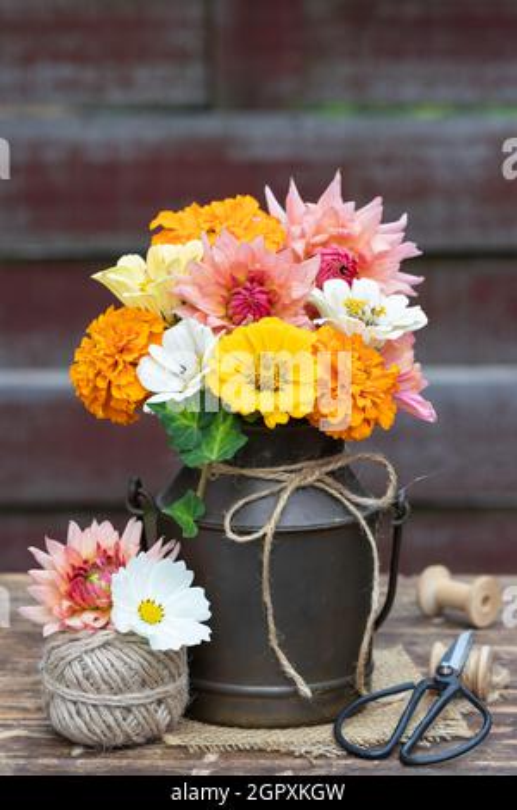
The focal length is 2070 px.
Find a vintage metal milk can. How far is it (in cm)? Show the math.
Location: (297, 588)
Edge pixels: (266, 429), (283, 726)
Apparent size = sqrt((283 - 266)^2 + (726 - 429)^2) = 297 px
True size ≈ 20.7 cm
Depth = focal length * true size / apparent size = 2070 * 20.7 / 297 = 144.3 cm
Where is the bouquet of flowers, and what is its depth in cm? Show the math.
Location: (257, 328)
Edge pixels: (71, 376), (419, 280)
Apparent size = sqrt((419 - 71)^2 + (376 - 280)^2) = 361 px
True size ≈ 25.0 cm
Depth = focal length * true size / apparent size = 2070 * 25.0 / 361 = 143.4 cm
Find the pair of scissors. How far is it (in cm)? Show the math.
Location: (443, 697)
Edge pixels: (355, 755), (473, 640)
Apparent size = sqrt((473 - 355)^2 + (755 - 640)^2) = 165 px
True size ≈ 11.8 cm
Depth = focal length * true size / apparent size = 2070 * 11.8 / 165 = 148.0 cm
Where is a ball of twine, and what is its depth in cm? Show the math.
Location: (112, 688)
Edge pixels: (42, 678), (186, 698)
Apparent size = sqrt((186 - 42)^2 + (698 - 678)^2) = 145 px
True size ≈ 9.8 cm
Depth = focal length * true size / apparent size = 2070 * 9.8 / 145 = 139.9 cm
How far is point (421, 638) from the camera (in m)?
1.698
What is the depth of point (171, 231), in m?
1.506
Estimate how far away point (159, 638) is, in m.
1.384
